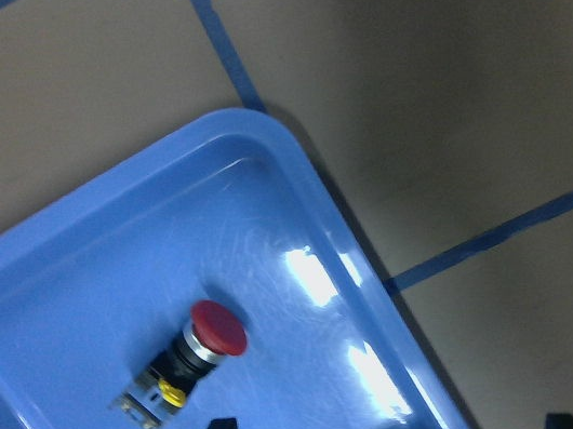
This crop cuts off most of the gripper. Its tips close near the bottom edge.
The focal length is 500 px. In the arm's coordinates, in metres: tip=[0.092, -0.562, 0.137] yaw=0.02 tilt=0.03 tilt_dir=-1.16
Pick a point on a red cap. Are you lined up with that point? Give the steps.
Red cap: at (220, 331)
Where the gripper would land: (370, 320)
Gap right in the picture ≈ -0.082 m
Gap up in the picture ≈ -0.004 m
Picture right, in the arm's axes = (cos(yaw), sin(yaw)) = (cos(0.02), sin(0.02)) = (1.000, 0.020)
Picture up, in the arm's axes = (-sin(yaw), cos(yaw)) = (-0.020, 1.000)
Move = gap right × picture right + gap up × picture up = -0.082 × (1.000, 0.020) + (-0.004) × (-0.020, 1.000) = (-0.082, -0.006) m
Target = tip + move = (0.092, -0.562) + (-0.082, -0.006) = (0.010, -0.568) m
Length of the move = √((-0.082)² + (-0.006)²) = 0.082 m
Lined up (within 0.02 m)? 0.082 ≥ 0.02, so no
